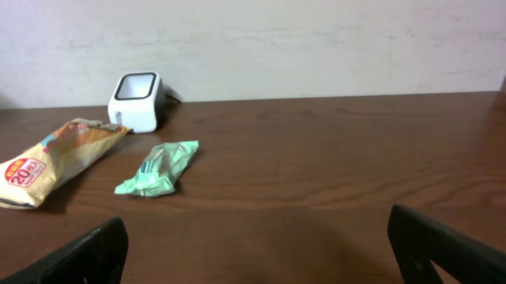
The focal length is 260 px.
- what is distance of the white barcode scanner located at x=136, y=110 to the camera
[1] 47.0cm
[2] 75.8cm
- 1
- The white barcode scanner located at x=136, y=110, left of the hand or right of it?
[1] left
[2] right
- 1
